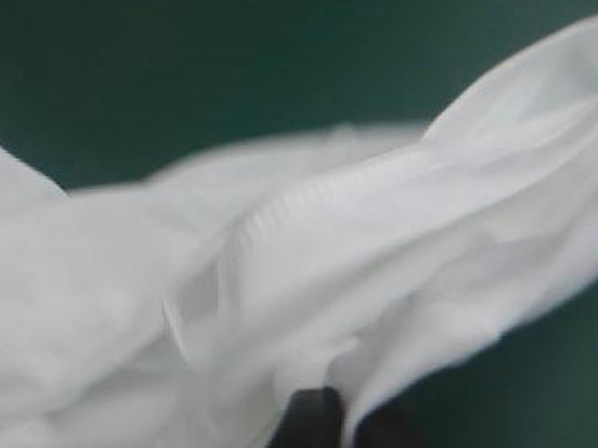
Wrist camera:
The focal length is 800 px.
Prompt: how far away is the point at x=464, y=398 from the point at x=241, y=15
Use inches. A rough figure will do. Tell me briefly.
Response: Straight line: 6 inches.

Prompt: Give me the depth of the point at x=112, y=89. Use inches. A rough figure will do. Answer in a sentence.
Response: It's about 11 inches away.

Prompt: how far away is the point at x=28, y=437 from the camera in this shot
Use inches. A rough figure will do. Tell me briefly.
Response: 9 inches.

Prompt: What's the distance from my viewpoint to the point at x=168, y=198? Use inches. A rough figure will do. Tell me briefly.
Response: 10 inches, roughly.

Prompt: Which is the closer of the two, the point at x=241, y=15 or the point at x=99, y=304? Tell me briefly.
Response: The point at x=99, y=304, it seems.

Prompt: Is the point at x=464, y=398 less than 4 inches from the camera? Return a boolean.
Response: False

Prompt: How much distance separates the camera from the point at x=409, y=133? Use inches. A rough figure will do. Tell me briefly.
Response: About 10 inches from the camera.

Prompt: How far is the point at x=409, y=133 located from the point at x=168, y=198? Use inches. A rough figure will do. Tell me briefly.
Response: Roughly 3 inches.

